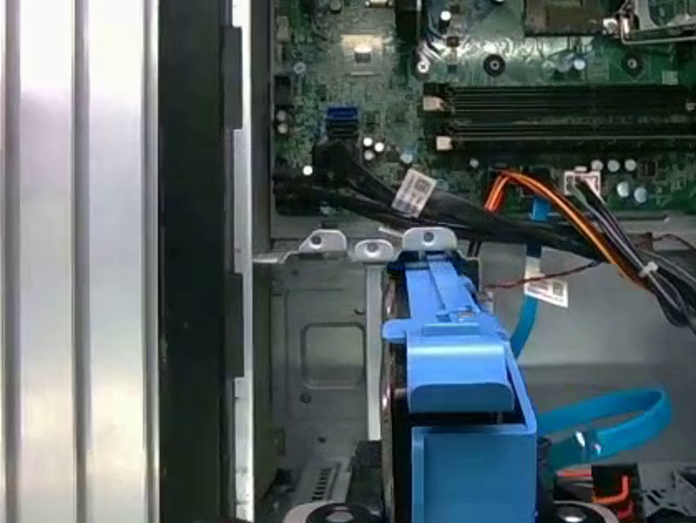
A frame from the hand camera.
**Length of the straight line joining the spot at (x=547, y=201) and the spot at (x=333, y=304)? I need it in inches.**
5.2 inches

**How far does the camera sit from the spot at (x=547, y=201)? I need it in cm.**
30.8 centimeters

